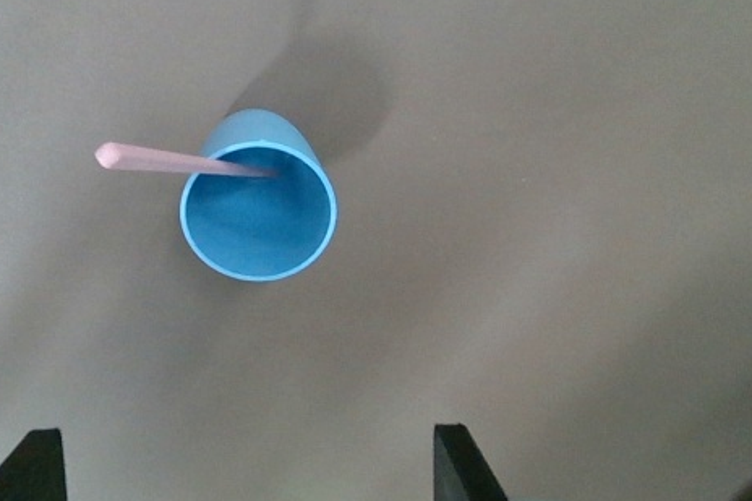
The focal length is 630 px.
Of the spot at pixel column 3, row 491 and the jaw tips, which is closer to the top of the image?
The jaw tips are nearer the top of the image than the spot at pixel column 3, row 491.

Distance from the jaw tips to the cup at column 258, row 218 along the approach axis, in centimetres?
Close to 22.3 centimetres.

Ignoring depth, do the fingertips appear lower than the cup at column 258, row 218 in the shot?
Yes.

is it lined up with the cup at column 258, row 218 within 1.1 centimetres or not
No

